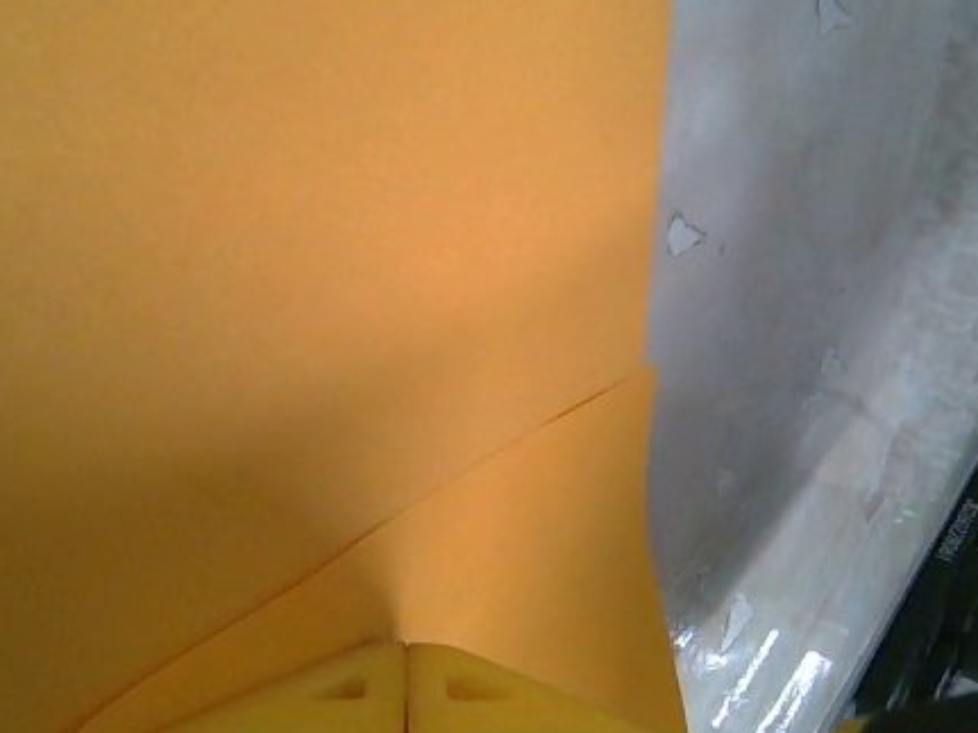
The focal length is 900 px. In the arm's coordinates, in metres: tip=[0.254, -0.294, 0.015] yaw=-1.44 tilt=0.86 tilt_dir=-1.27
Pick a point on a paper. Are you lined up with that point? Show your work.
Paper: pixel (173, 187)
Going straight down, the gripper lands at: (389, 680)
Gap right in the image ~ -0.022 m
Gap up in the image ~ 0.054 m
Image right, in the arm's axes = (cos(yaw), sin(yaw)) = (cos(-1.44), sin(-1.44)) = (0.130, -0.991)
Image up, in the arm's axes = (-sin(yaw), cos(yaw)) = (0.991, 0.130)
Move = gap right * image right + gap up * image up = -0.022 * (0.130, -0.991) + 0.054 * (0.991, 0.130) = (0.051, 0.029) m
Target = tip + move = (0.254, -0.294) + (0.051, 0.029) = (0.305, -0.265) m
Distance to move = sqrt(0.051**2 + 0.029**2) = 0.059 m
Lined up (within 0.02 m)? 0.059 >= 0.02, so no
